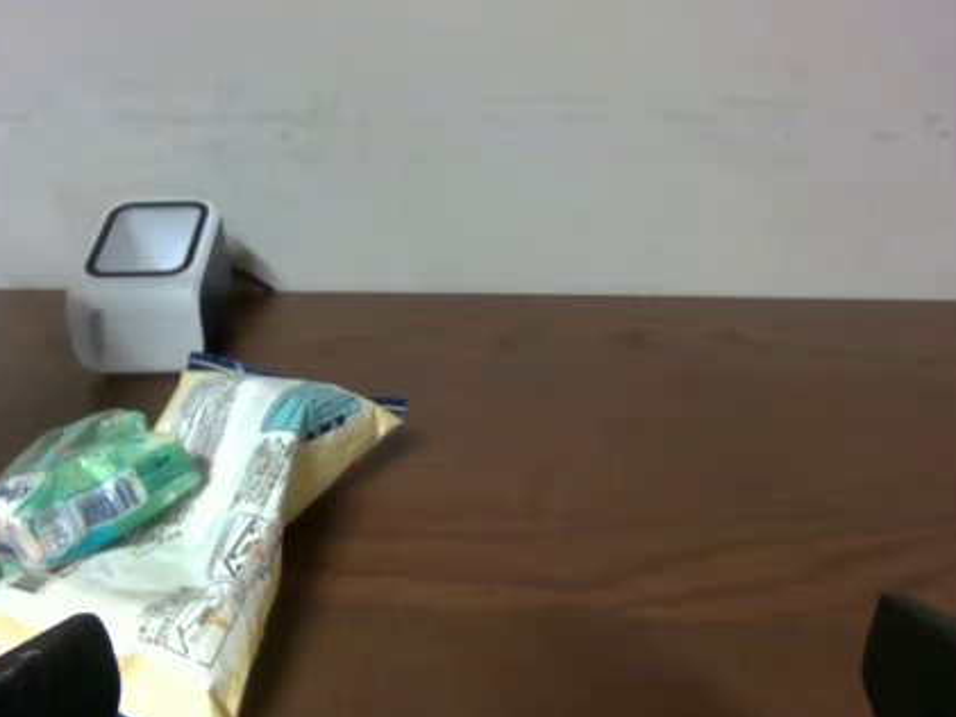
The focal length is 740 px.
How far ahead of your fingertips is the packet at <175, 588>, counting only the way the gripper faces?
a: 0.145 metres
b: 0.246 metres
a
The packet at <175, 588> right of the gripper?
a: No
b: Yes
a
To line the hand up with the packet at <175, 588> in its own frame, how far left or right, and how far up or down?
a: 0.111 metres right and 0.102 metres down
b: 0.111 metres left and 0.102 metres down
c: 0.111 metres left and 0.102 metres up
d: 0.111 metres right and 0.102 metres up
b
